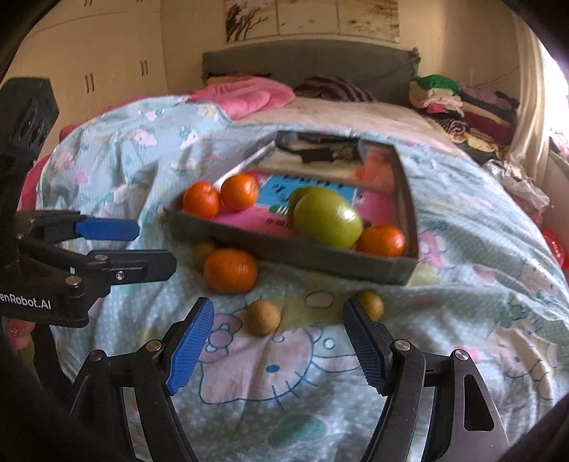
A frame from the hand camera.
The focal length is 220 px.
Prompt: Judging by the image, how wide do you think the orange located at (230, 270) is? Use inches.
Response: 1.6 inches.

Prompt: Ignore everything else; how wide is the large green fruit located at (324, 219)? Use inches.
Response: 1.9 inches.

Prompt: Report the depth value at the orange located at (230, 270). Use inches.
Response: 6.0 inches.

